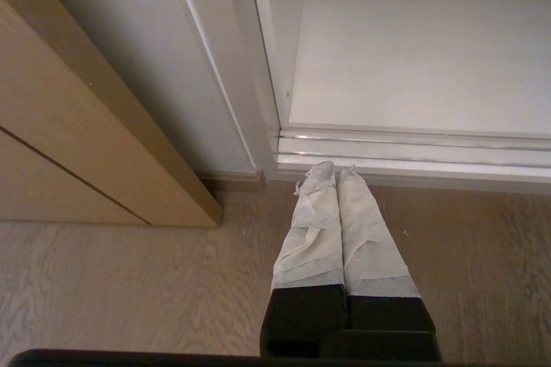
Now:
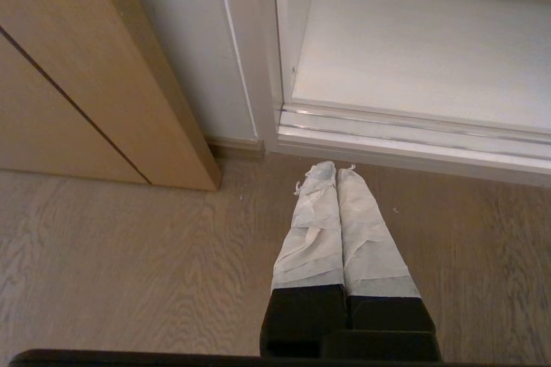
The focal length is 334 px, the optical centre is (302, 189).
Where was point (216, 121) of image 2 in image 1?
[211, 158]
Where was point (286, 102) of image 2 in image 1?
[283, 128]
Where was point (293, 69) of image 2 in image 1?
[288, 94]
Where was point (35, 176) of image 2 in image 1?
[34, 224]
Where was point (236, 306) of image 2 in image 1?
[246, 349]
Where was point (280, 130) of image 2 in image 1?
[279, 158]
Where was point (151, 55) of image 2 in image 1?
[130, 116]
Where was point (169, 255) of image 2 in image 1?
[174, 299]
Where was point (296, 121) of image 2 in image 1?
[295, 147]
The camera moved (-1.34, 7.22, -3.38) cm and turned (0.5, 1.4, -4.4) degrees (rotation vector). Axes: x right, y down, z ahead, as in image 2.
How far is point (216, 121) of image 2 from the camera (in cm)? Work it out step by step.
In image 1: (211, 158)
Lens distortion: small
With the camera's turn undone = (211, 158) rotated by (-0.5, -1.4, 4.4) degrees = (205, 153)
Parallax in y = 153 − 121 = 32 px
Pixels from centre = 153 − 189 = -36 px
Depth = (focal length × move down − pixels from centre × move ahead) ÷ parallax = (334 × 7.22 − (-36) × (-3.38)) ÷ 32 = (2411.48 − 121.68) ÷ 32 = 2289.8 ÷ 32 = 71.6 cm
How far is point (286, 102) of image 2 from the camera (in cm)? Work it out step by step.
In image 1: (283, 128)
Lens distortion: small
With the camera's turn undone = (283, 128) rotated by (-0.5, -1.4, 4.4) degrees = (279, 129)
Parallax in y = 129 − 102 = 27 px
Pixels from centre = 129 − 189 = -60 px
Depth = (focal length × move down − pixels from centre × move ahead) ÷ parallax = (334 × 7.22 − (-60) × (-3.38)) ÷ 27 = (2411.48 − 202.8) ÷ 27 = 2208.68 ÷ 27 = 81.8 cm
